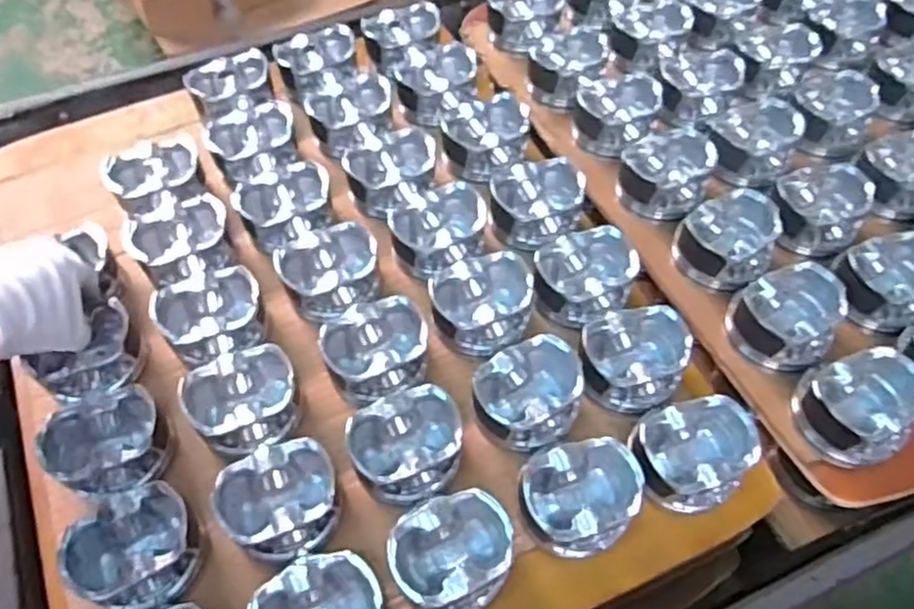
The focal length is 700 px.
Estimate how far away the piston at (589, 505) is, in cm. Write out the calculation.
Opposite edges: (518, 495), (644, 495)
Physical size ≈ 8.9 cm
Size in pixels = 644 - 518 = 126 px
Distance from the camera = focal length * physical size / size in pixels = 700 * 8.9 / 126 = 49.4 cm
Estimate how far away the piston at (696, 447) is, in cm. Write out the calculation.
Opposite edges: (644, 476), (758, 429)
Physical size ≈ 9.0 cm
Size in pixels = sqrt((758 - 644)^2 + (476 - 429)^2) = 123 px
Distance from the camera = focal length * physical size / size in pixels = 700 * 9.0 / 123 = 51.2 cm
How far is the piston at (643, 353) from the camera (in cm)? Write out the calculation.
Opposite edges: (579, 351), (692, 351)
Physical size ≈ 8.9 cm
Size in pixels = 692 - 579 = 113 px
Distance from the camera = focal length * physical size / size in pixels = 700 * 8.9 / 113 = 55.1 cm
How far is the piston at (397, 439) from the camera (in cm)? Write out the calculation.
Opposite edges: (404, 388), (404, 509)
Physical size ≈ 8.8 cm
Size in pixels = 509 - 388 = 121 px
Distance from the camera = focal length * physical size / size in pixels = 700 * 8.8 / 121 = 50.9 cm
